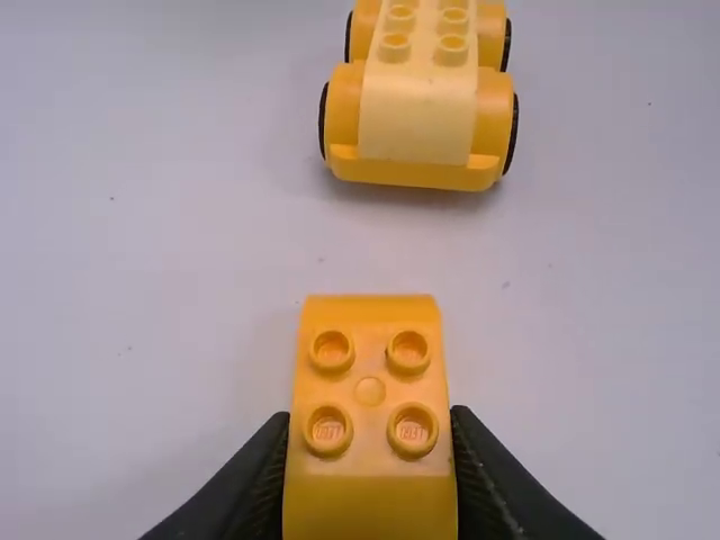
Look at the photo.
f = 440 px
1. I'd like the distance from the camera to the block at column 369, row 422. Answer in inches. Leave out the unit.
3.4
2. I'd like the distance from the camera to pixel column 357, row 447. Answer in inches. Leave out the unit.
3.3
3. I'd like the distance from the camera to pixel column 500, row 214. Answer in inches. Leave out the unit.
5.7
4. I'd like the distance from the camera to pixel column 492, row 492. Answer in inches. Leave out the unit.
2.5
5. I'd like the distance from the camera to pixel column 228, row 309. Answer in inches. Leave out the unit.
5.0
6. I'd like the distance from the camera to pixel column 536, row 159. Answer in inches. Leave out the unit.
6.3
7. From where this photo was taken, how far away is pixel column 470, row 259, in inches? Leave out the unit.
5.3
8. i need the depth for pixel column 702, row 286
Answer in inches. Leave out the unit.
5.1
